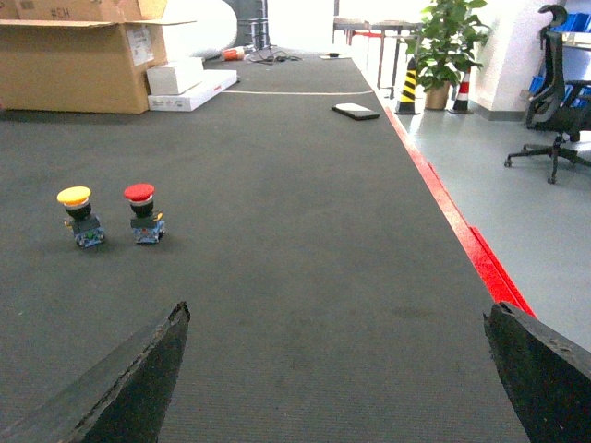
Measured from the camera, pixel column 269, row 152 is 85.0 centimeters away.
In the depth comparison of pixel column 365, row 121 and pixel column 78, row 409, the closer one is pixel column 78, row 409.
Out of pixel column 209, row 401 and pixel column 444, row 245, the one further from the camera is pixel column 444, row 245.
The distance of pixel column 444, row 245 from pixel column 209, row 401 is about 36.8 centimeters.
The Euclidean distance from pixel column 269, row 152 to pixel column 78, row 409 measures 81.4 centimeters.
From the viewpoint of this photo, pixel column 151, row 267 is 46.8 centimeters away.
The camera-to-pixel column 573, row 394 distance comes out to 7.3 centimeters.
